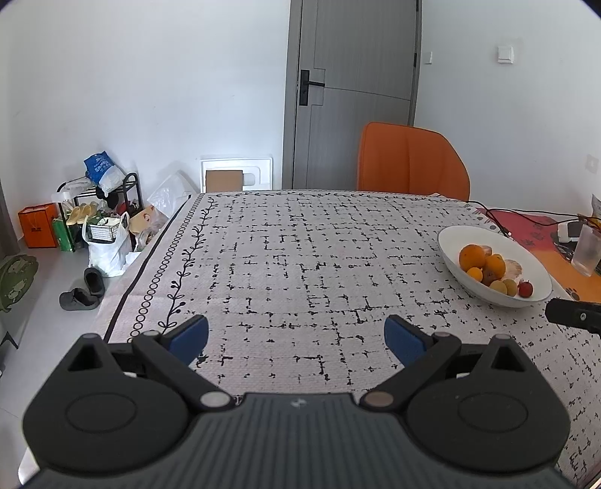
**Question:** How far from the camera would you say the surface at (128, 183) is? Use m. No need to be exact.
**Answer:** Approximately 1.6 m.

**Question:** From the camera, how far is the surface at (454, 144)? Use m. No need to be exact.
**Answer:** Approximately 1.3 m.

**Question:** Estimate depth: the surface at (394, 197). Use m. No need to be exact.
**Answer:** Approximately 0.6 m.

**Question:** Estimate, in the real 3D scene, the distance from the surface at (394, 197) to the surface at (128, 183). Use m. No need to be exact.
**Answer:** Approximately 1.7 m.

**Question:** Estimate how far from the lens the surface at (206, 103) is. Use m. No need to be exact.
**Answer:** Approximately 1.5 m.

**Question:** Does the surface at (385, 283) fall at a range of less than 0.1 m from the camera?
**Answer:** Nope.

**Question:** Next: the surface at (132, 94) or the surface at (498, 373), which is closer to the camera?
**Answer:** The surface at (498, 373).

